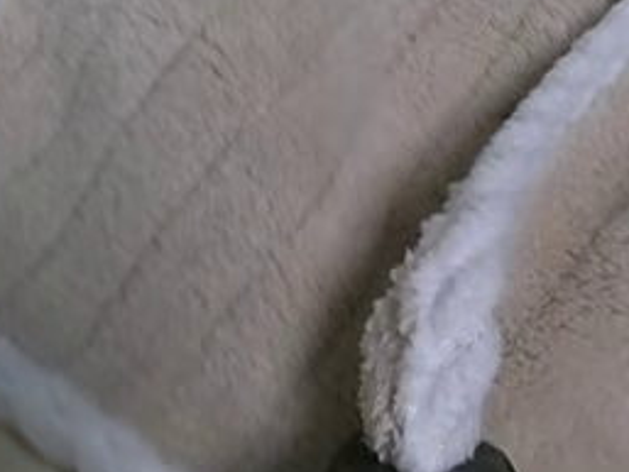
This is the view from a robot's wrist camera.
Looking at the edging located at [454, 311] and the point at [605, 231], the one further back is the point at [605, 231].
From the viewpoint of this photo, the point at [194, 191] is 15.0 centimeters away.
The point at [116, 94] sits 15.3 centimeters from the camera.
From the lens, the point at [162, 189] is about 15.0 centimeters away.
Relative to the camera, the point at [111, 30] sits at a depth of 15.7 centimeters.
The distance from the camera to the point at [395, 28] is 16.5 centimeters.
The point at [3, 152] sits 14.8 centimeters from the camera.
